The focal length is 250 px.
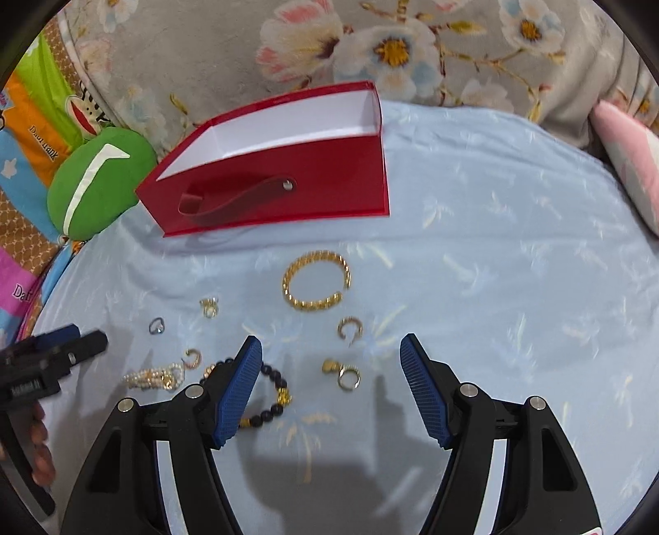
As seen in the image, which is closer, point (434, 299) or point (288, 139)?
point (434, 299)

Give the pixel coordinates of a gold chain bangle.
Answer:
[316,281]

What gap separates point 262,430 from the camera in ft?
0.46

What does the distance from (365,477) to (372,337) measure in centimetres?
9.5

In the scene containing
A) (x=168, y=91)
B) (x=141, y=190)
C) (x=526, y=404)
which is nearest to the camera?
(x=526, y=404)

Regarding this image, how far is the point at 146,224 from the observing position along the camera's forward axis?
0.38 m

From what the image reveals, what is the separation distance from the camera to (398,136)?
0.36 meters

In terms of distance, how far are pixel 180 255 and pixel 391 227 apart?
0.24 meters

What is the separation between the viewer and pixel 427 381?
3.24 inches

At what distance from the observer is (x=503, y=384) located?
12.9 cm

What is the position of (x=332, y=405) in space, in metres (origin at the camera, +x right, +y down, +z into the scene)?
(0.001, 0.081, 0.146)

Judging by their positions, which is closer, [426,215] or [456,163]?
[426,215]

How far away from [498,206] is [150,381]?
0.40 meters

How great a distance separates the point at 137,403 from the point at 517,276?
0.27 metres

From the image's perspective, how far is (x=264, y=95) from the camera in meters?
0.43

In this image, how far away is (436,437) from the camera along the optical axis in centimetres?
6.5

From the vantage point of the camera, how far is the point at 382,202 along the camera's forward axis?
253mm

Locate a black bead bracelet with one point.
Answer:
(270, 395)

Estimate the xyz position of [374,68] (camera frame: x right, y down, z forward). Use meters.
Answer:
(0.084, -0.404, 0.366)
